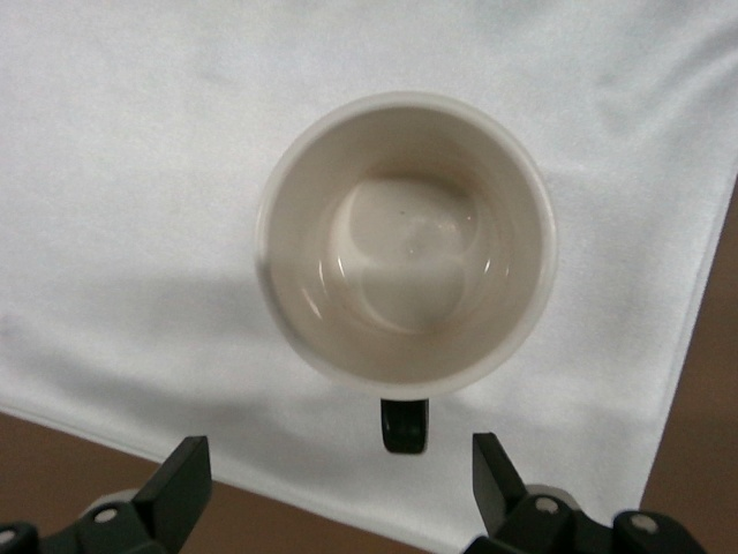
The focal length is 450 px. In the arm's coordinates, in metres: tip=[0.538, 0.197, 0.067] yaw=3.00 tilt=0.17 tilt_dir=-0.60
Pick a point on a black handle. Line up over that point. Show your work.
Black handle: pixel (404, 416)
Where the gripper would land: (367, 393)
Error right in the image ≈ 0.022 m
Error up in the image ≈ 0.007 m (as if seen from straight overhead; perspective puts the point's pixel below the landing spot)
Image right, in the arm's axes = (cos(yaw), sin(yaw)) = (cos(3.00), sin(3.00)) = (-0.990, 0.141)
Image up, in the arm's axes = (-sin(yaw), cos(yaw)) = (-0.141, -0.990)
Move = error right * image right + error up * image up = 0.022 * (-0.990, 0.141) + 0.007 * (-0.141, -0.990) = (-0.023, -0.004) m
New position = tip + move = (0.538, 0.197) + (-0.023, -0.004) = (0.515, 0.193) m
Distance to move = sqrt((-0.023)^2 + (-0.004)^2) = 0.023 m
Lined up already (within 0.02 m)? 0.023 >= 0.02, so no
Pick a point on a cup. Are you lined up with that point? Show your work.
Cup: pixel (406, 230)
Where the gripper would land: (367, 393)
Error right in the image ≈ 0.020 m
Error up in the image ≈ 0.081 m
Image right, in the arm's axes = (cos(yaw), sin(yaw)) = (cos(3.00), sin(3.00)) = (-0.990, 0.141)
Image up, in the arm's axes = (-sin(yaw), cos(yaw)) = (-0.141, -0.990)
Move = error right * image right + error up * image up = 0.020 * (-0.990, 0.141) + 0.081 * (-0.141, -0.990) = (-0.031, -0.077) m
New position = tip + move = (0.538, 0.197) + (-0.031, -0.077) = (0.507, 0.120) m
Distance to move = sqrt((-0.031)^2 + (-0.077)^2) = 0.083 m
Lined up (within 0.02 m)? 0.083 >= 0.02, so no
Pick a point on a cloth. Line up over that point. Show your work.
Cloth: pixel (150, 114)
Where the gripper would land: (367, 393)
Error right in the image ≈ -0.117 m
Error up in the image ≈ 0.147 m
Image right, in the arm's axes = (cos(yaw), sin(yaw)) = (cos(3.00), sin(3.00)) = (-0.990, 0.141)
Image up, in the arm's axes = (-sin(yaw), cos(yaw)) = (-0.141, -0.990)
Move = error right * image right + error up * image up = -0.117 * (-0.990, 0.141) + 0.147 * (-0.141, -0.990) = (0.095, -0.162) m
New position = tip + move = (0.538, 0.197) + (0.095, -0.162) = (0.633, 0.035) m
Distance to move = sqrt(0.095^2 + (-0.162)^2) = 0.188 m
Lined up already (within 0.02 m)? 0.188 >= 0.02, so no
